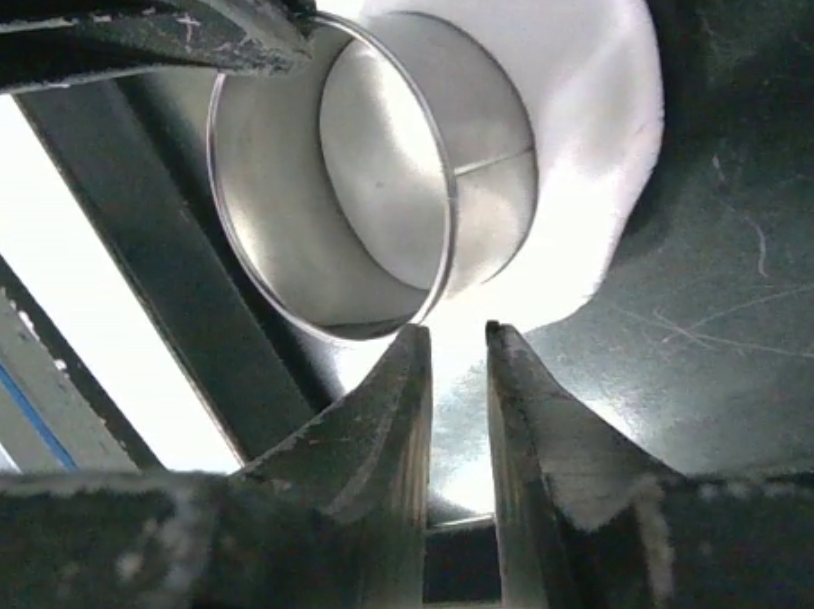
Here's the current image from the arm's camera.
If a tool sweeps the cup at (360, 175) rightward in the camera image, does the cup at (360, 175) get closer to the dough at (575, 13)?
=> yes
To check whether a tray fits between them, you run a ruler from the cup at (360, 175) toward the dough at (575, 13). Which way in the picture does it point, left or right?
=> right
